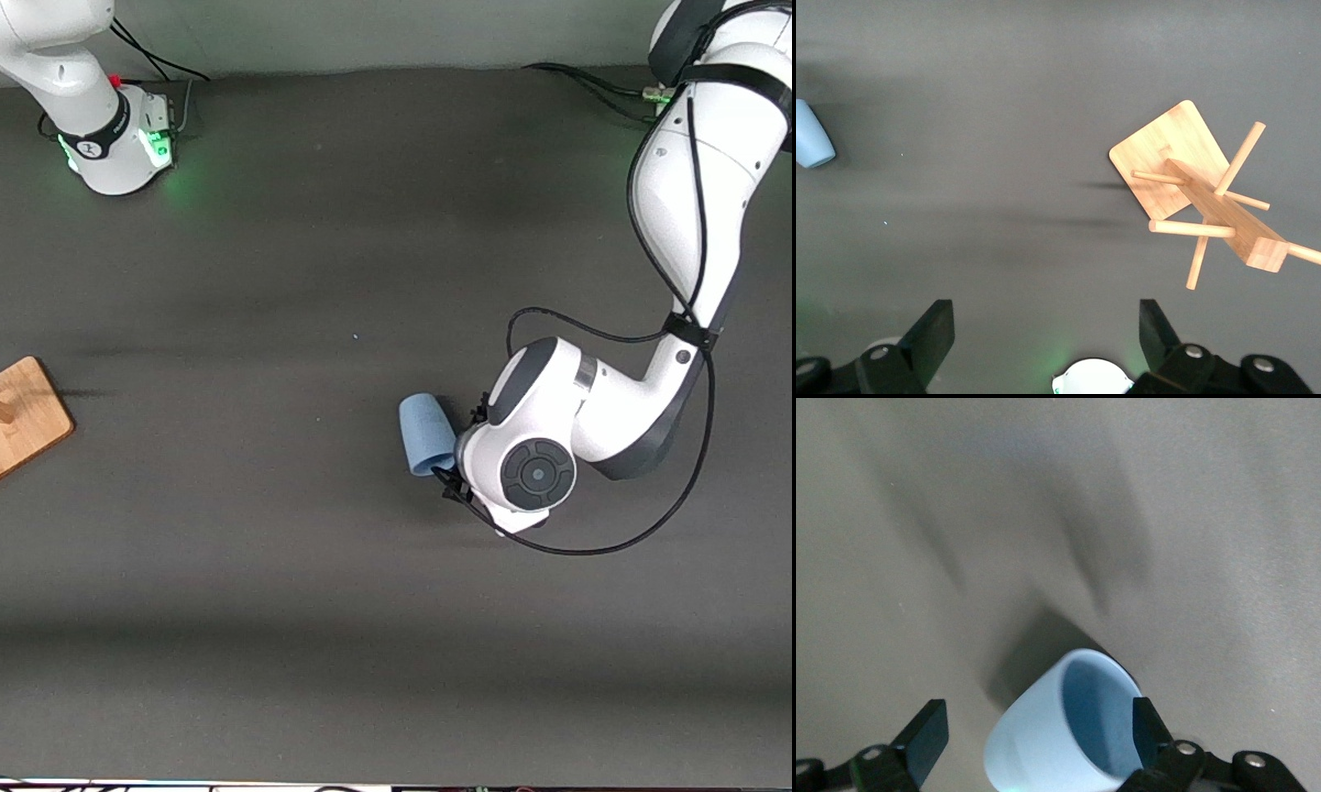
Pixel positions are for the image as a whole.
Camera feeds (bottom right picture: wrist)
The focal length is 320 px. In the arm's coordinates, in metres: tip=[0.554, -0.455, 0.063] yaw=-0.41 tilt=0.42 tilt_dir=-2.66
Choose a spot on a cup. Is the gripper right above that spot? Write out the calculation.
Cup: at (1058, 734)
Going straight down, the gripper lands at: (1043, 712)
Gap right in the picture: about 0.011 m
Gap up in the picture: about -0.005 m
Picture right, in the arm's axes = (cos(yaw), sin(yaw)) = (cos(-0.41), sin(-0.41)) = (0.917, -0.399)
Picture up, in the arm's axes = (-sin(yaw), cos(yaw)) = (0.399, 0.917)
Move = gap right * picture right + gap up * picture up = 0.011 * (0.917, -0.399) + (-0.005) * (0.399, 0.917) = (0.008, -0.009) m
New position = tip + move = (0.554, -0.455) + (0.008, -0.009) = (0.562, -0.464) m
Length of the move = sqrt(0.008^2 + (-0.009)^2) = 0.012 m
Lined up (within 0.02 m)? 0.012 < 0.02, so yes
